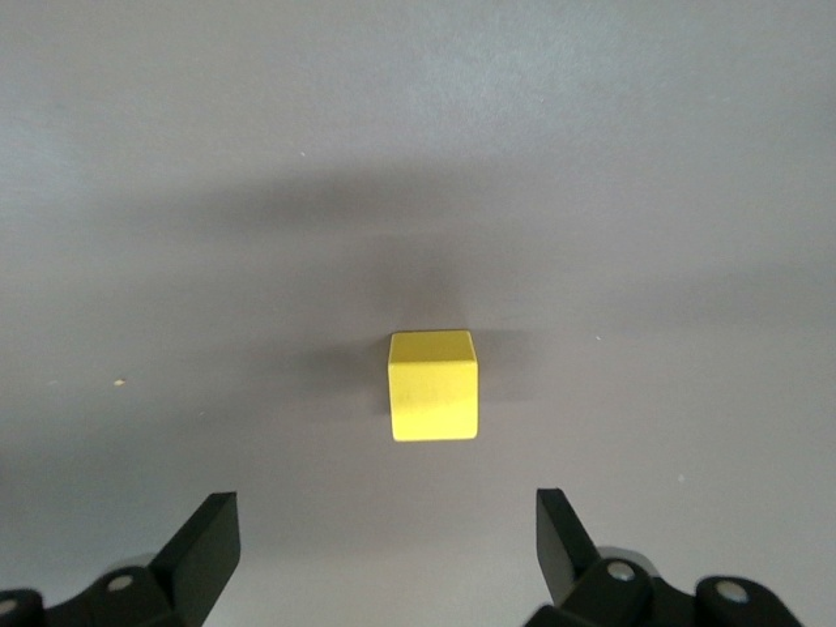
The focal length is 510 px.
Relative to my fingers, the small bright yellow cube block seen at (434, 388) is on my right.
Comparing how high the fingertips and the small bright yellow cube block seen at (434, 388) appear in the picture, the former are lower.
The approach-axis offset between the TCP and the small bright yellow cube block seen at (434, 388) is 11.9 centimeters.
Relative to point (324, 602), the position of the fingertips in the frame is higher.
